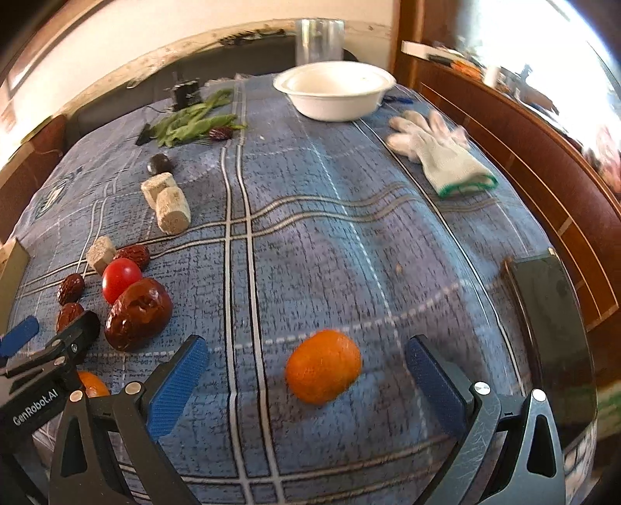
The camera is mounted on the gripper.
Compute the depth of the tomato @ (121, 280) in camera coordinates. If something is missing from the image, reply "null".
105 mm
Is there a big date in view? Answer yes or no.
yes
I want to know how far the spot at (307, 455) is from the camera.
81 mm
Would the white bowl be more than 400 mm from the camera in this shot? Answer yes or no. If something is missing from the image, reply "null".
no
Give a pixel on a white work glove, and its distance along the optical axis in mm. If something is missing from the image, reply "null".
(441, 152), 177 mm
